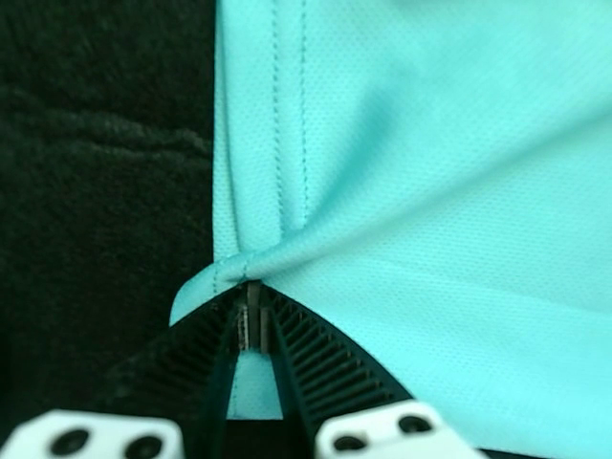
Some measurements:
Operator: Please identify which of point [356, 254] and point [361, 356] is nearest the camera.
Robot: Point [361, 356], I think.
Operator: Camera-to-point [430, 321] range?
Robot: I'd say 14.6cm.
Operator: Compute the norm of the vector from point [430, 321] to point [80, 268].
Robot: Close to 11.5cm.
Operator: the depth at point [156, 74]?
Robot: Roughly 12.8cm.
Operator: Looking at this photo, what's the depth of point [80, 268]?
Robot: About 13.9cm.
Operator: From this vantage point, how far off is point [33, 144]?
Robot: It's about 13.1cm away.
Operator: Along the viewing direction, how far away is point [48, 50]?
Robot: That's 12.4cm.
Operator: Measure point [356, 254] to point [48, 50], straight line.
Robot: My estimate is 10.8cm.
